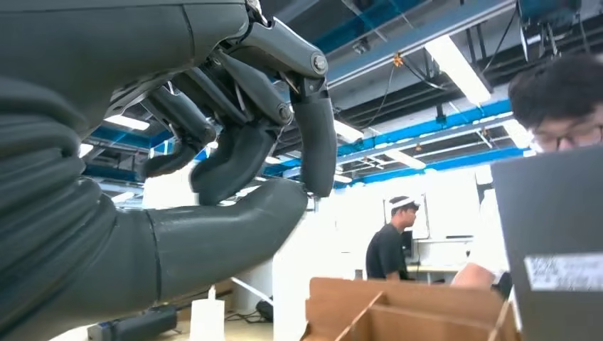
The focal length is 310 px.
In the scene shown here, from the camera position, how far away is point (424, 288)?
22.7cm
